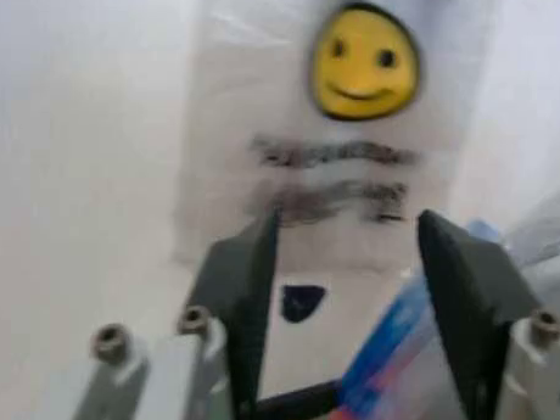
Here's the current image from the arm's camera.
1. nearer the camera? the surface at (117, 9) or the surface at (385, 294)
the surface at (117, 9)
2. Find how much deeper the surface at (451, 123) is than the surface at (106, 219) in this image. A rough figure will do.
7 cm
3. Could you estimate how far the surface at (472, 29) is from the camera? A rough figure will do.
41 cm
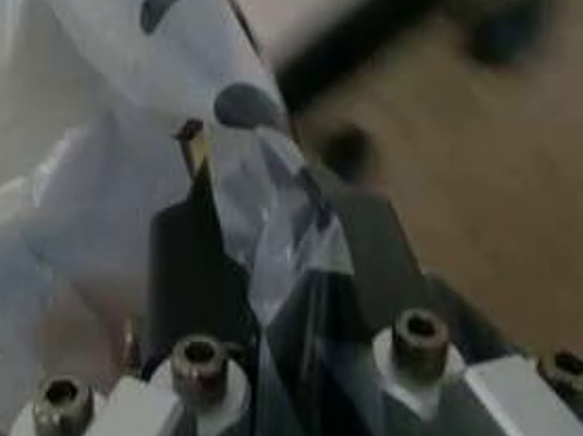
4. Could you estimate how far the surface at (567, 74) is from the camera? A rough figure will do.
44 cm
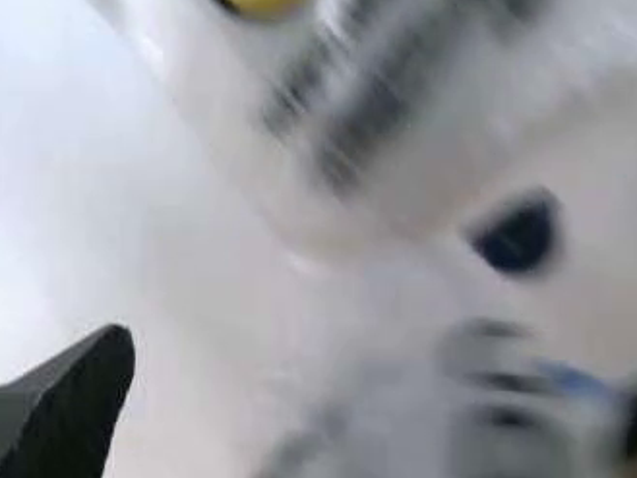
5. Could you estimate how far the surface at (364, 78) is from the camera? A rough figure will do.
42 cm
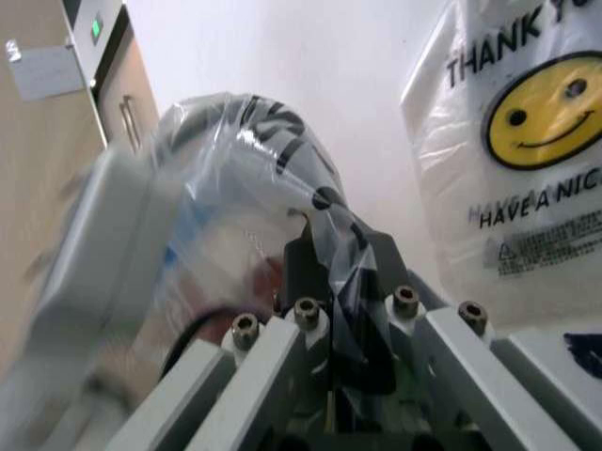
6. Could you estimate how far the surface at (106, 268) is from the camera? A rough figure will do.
10 cm
